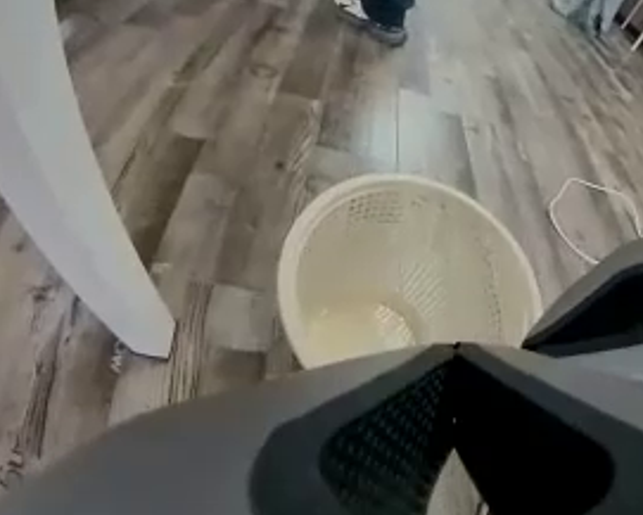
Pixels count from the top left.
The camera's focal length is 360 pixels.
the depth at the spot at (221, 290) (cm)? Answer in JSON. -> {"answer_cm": 58.5}
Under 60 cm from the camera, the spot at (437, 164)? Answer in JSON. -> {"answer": false}
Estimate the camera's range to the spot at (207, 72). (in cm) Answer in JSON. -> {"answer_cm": 81.5}
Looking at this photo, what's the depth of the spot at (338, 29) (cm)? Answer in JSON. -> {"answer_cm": 101.9}
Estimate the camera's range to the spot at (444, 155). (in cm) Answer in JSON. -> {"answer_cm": 81.3}
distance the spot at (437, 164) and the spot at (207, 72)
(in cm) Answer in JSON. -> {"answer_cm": 60.0}
